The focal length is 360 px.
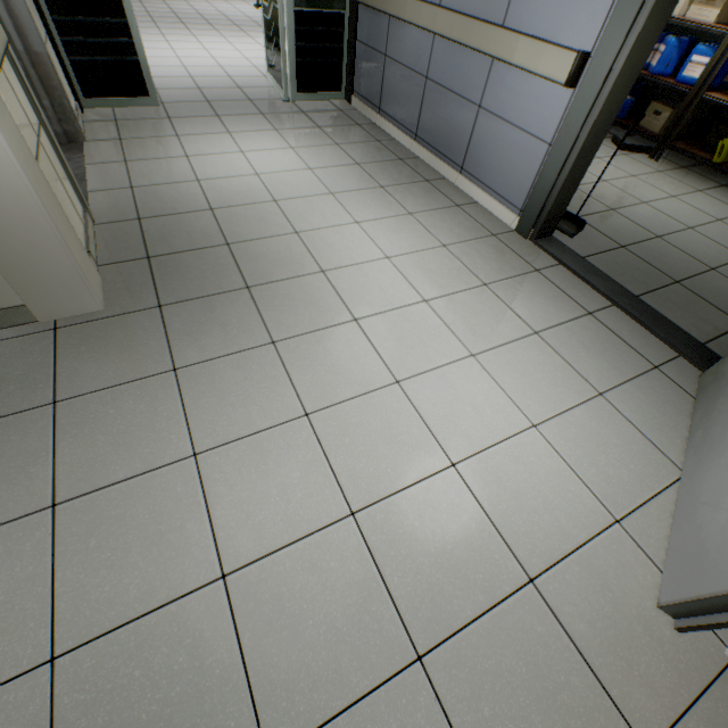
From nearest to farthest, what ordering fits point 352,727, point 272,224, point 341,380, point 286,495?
1. point 352,727
2. point 286,495
3. point 341,380
4. point 272,224

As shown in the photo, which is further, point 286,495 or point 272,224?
point 272,224

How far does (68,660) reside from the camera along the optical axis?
3.59 feet

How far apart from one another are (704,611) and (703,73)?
5442mm

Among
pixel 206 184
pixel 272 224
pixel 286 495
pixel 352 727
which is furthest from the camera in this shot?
pixel 206 184

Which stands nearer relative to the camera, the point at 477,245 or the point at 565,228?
the point at 477,245

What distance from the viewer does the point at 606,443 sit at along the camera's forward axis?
1785 mm

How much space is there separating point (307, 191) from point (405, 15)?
1.99 meters

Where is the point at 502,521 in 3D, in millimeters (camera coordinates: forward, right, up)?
(1489, 565, -645)

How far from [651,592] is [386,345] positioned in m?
1.53

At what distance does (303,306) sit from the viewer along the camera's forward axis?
2.20 metres

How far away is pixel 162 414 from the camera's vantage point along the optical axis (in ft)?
5.40

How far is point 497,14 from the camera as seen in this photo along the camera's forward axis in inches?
105

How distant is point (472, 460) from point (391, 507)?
0.44 metres

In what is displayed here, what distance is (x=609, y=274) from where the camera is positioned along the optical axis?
2.76 m

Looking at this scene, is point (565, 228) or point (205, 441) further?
point (565, 228)

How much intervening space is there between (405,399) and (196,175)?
275 cm

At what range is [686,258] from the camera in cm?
304

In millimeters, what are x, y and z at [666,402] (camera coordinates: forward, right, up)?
(1995, 1655, -209)

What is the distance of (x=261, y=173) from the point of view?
326 cm

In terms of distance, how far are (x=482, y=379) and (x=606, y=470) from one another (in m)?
0.69

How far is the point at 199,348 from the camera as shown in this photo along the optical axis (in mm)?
1911

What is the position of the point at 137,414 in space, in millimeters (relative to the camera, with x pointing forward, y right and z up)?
(1634, -1019, -227)
